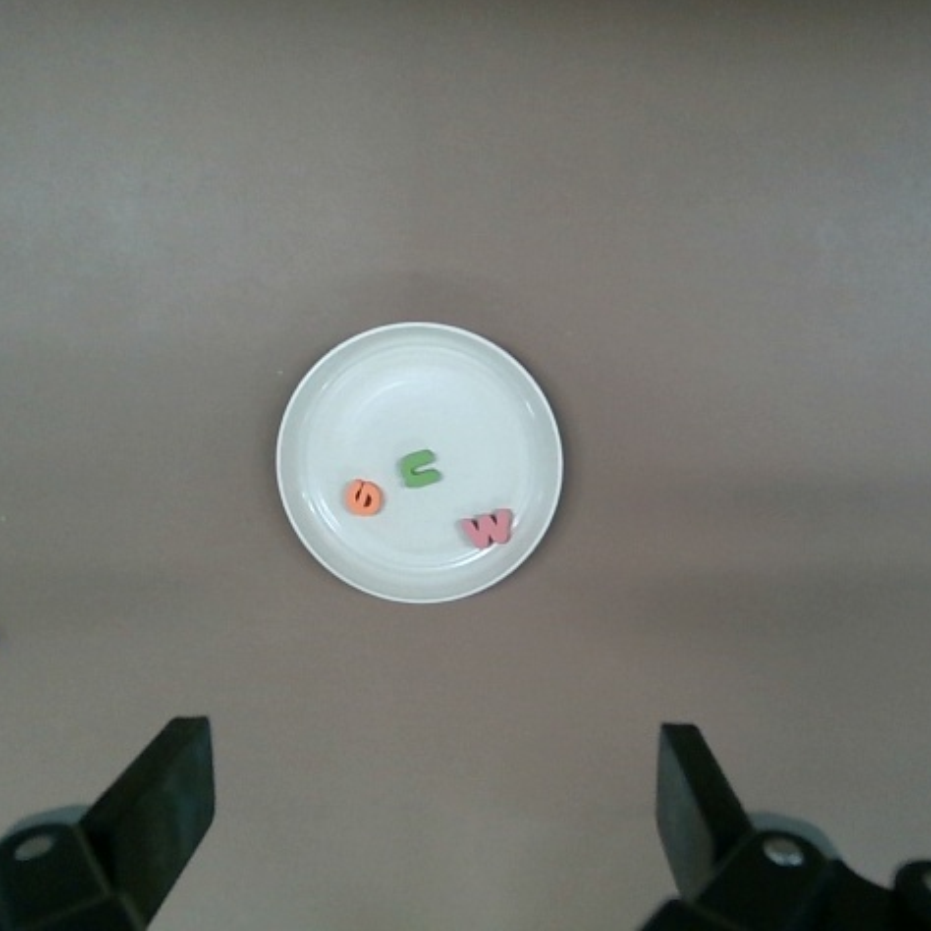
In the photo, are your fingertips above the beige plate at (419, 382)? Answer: No.
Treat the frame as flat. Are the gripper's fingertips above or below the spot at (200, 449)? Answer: In the frame, the gripper's fingertips are below the spot at (200, 449).
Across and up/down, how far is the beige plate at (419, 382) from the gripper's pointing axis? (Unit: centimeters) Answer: Shift 4 centimeters left and 7 centimeters up.
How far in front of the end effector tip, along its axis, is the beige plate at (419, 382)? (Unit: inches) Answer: Around 15 inches forward.
